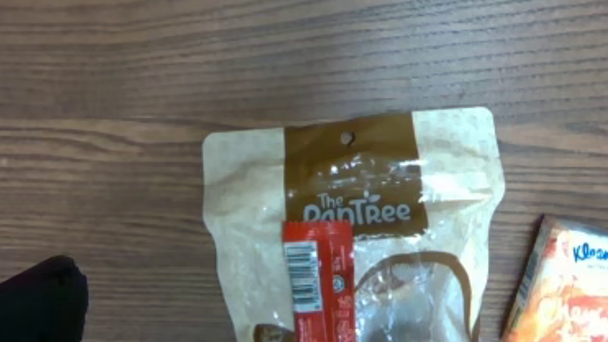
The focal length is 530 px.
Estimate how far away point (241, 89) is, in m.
0.286
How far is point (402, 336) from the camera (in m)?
0.268
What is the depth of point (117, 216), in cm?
28.5
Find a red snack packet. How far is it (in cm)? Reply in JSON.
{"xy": [318, 243], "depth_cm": 25.3}
